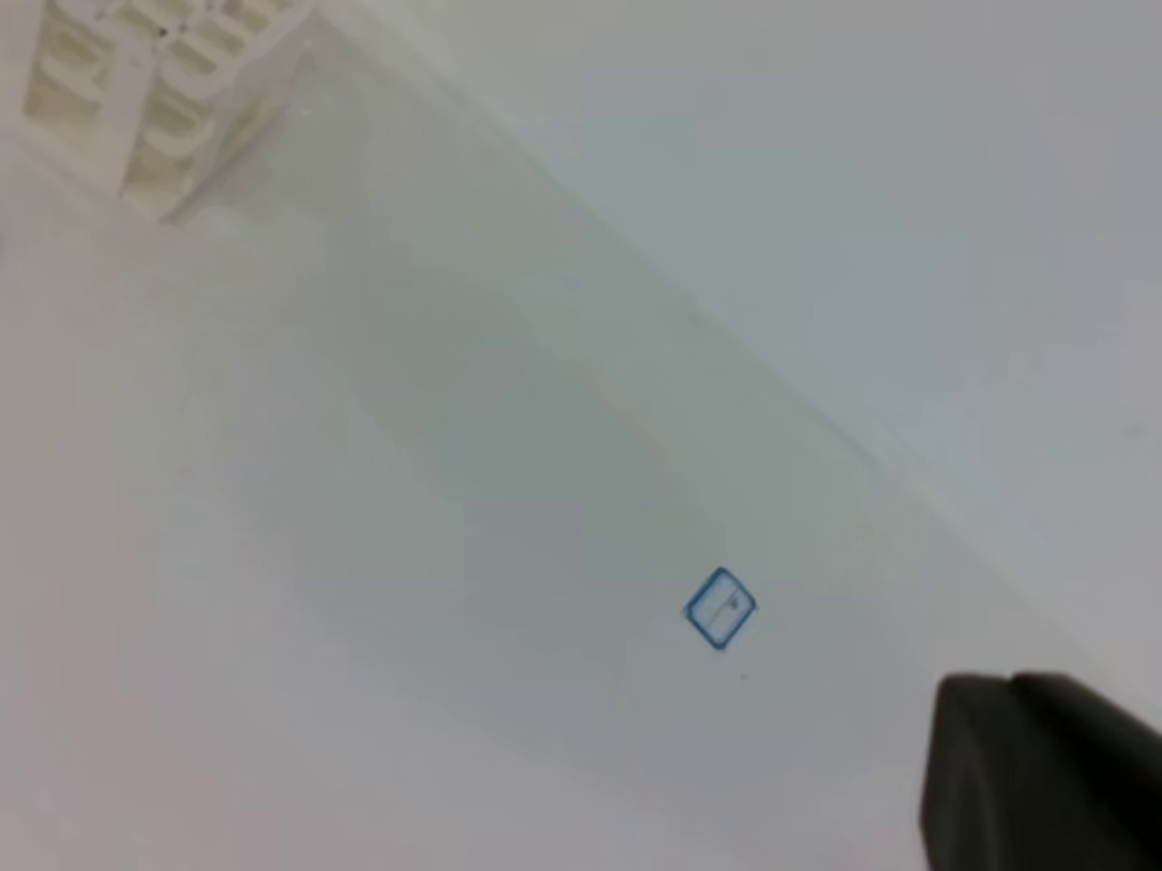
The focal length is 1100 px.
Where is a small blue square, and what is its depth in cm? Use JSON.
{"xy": [719, 606], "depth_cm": 51.1}
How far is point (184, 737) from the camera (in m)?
0.361
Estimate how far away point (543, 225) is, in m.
0.558
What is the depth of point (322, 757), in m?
0.382
